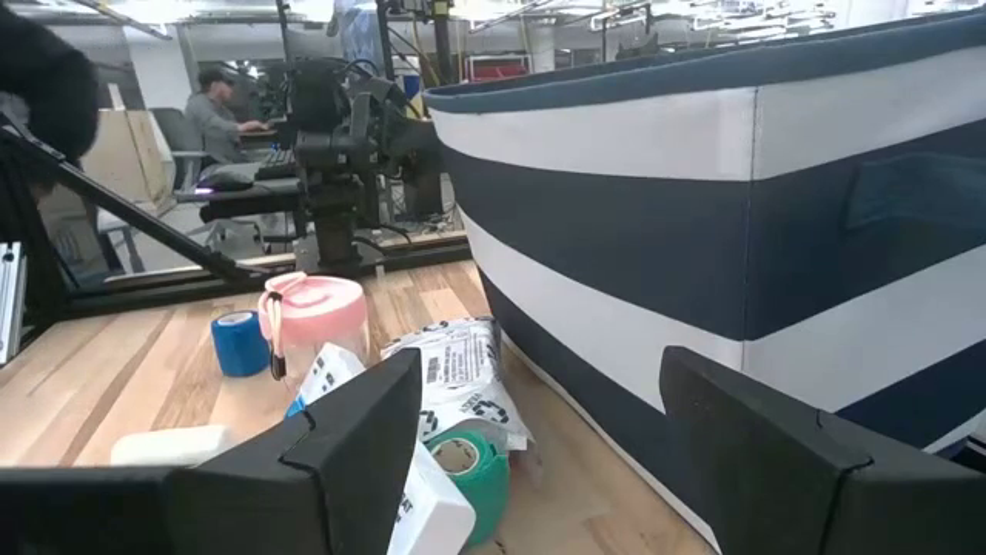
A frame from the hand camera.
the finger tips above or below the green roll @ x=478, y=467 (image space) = above
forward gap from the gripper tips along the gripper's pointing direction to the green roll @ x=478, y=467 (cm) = 13.1
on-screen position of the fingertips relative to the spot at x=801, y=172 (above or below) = below
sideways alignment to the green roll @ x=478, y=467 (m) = 0.021 to the left
